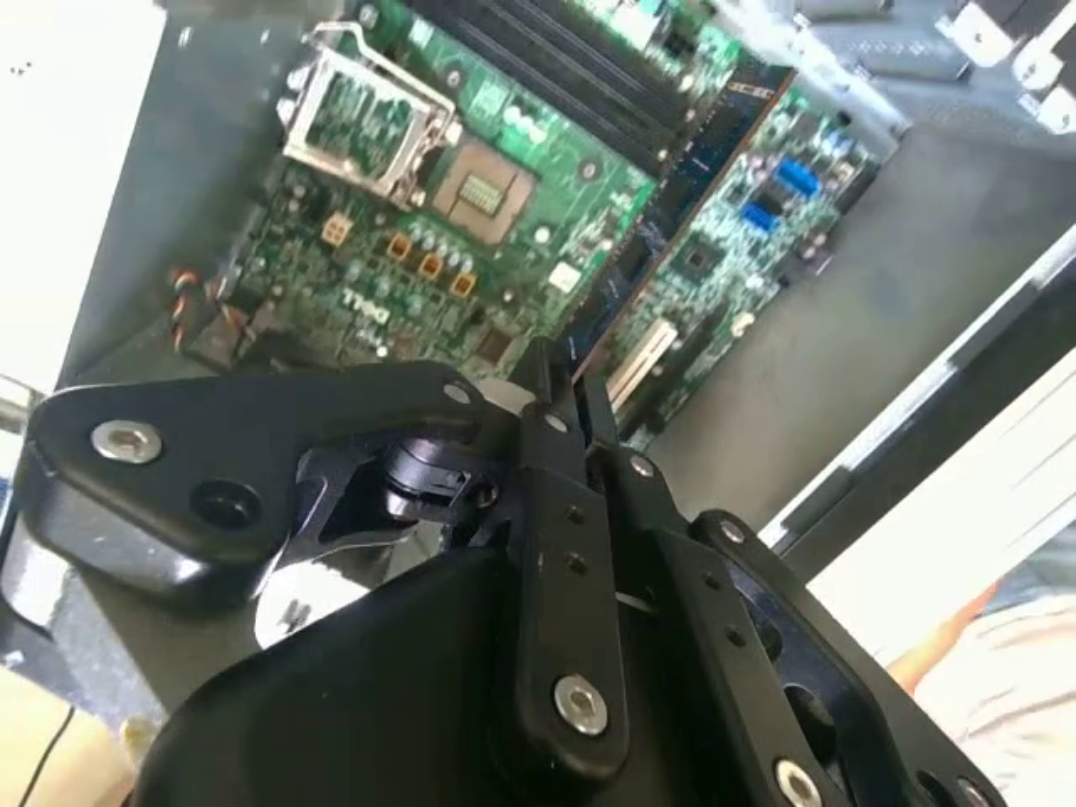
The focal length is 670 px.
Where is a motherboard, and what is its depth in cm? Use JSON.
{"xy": [479, 150], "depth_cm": 31.6}
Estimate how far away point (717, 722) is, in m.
0.068
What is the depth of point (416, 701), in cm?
6.3
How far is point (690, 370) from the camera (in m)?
0.375
